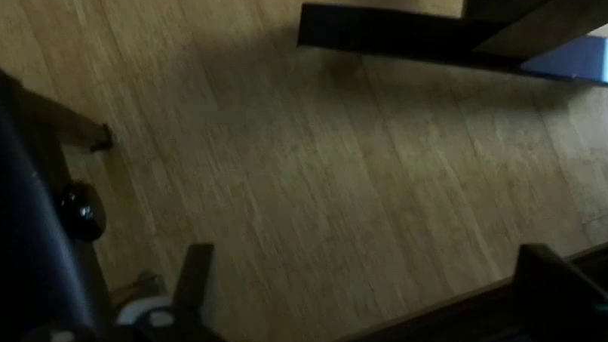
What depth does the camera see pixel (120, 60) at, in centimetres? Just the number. 103.1
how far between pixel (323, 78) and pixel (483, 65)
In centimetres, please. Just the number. 27.5
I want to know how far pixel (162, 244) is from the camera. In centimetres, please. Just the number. 100.5
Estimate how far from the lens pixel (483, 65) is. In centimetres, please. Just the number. 98.6
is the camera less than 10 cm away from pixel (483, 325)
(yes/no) No.
